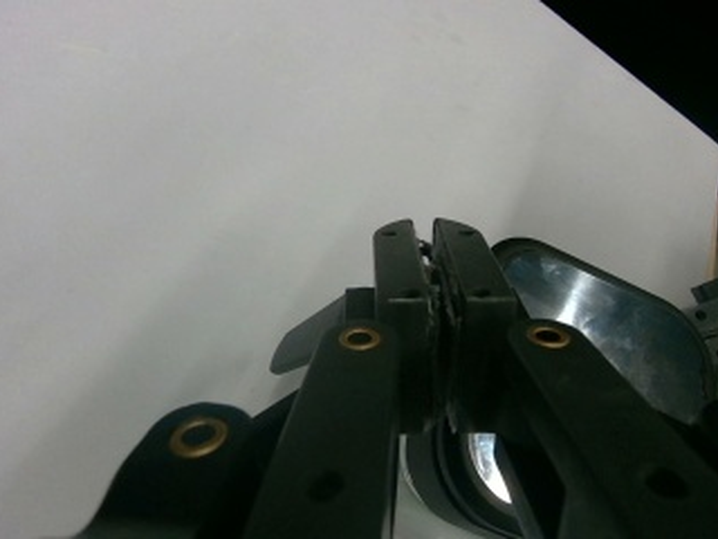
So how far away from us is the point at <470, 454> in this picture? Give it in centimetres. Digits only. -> 9.0
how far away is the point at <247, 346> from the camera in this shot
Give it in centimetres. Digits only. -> 18.1
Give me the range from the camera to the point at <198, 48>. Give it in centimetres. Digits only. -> 22.6
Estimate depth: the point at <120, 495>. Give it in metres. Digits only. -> 0.053
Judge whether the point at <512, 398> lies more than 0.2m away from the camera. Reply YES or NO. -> NO
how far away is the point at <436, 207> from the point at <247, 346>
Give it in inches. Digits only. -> 4.6
